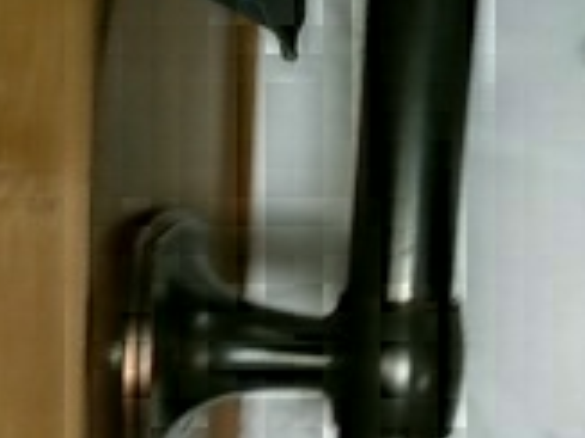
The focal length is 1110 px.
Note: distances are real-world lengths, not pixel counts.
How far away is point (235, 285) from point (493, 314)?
68 millimetres

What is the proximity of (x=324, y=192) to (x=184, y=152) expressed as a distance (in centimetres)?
6.7

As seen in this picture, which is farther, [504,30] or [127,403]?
[504,30]

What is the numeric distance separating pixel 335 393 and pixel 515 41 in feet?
0.374

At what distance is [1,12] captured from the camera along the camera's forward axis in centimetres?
17.1

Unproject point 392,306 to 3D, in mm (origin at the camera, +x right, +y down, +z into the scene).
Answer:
(19, 17, 208)

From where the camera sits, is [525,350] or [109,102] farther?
[525,350]

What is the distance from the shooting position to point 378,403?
208mm

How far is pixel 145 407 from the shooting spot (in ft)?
0.658

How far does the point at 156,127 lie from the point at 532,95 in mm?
114

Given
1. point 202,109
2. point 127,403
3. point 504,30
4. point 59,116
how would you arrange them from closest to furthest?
point 59,116 < point 127,403 < point 202,109 < point 504,30

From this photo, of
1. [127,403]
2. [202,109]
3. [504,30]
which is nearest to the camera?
[127,403]

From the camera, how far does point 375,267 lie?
0.686 ft

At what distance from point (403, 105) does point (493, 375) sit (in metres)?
0.107

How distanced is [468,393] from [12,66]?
162mm

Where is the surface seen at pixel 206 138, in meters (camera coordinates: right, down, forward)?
(-0.019, -0.018, 0.248)

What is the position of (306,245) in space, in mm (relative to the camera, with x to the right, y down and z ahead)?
(4, 7, 292)

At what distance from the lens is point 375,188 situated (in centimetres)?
20.9

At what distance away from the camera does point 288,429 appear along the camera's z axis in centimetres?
29.7

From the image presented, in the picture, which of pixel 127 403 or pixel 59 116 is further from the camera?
pixel 127 403

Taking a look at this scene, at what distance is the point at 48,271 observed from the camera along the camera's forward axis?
0.173 m

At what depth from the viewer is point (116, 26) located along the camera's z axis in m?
0.180

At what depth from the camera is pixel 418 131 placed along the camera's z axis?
0.206m
